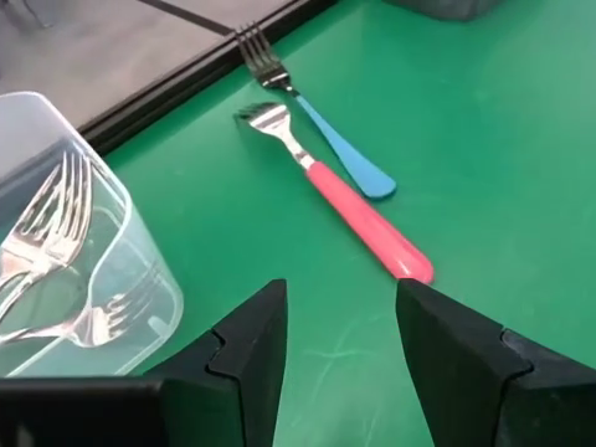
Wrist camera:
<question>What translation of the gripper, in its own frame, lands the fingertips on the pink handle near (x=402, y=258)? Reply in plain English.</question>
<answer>You'd move 39 mm to the right, 30 mm down and 93 mm forward.</answer>
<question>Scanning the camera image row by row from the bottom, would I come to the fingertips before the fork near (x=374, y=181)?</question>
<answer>Yes.</answer>
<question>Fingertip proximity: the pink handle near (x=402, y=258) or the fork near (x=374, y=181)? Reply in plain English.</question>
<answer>Closest is the pink handle.</answer>
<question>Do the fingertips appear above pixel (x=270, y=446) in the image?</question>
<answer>Yes.</answer>
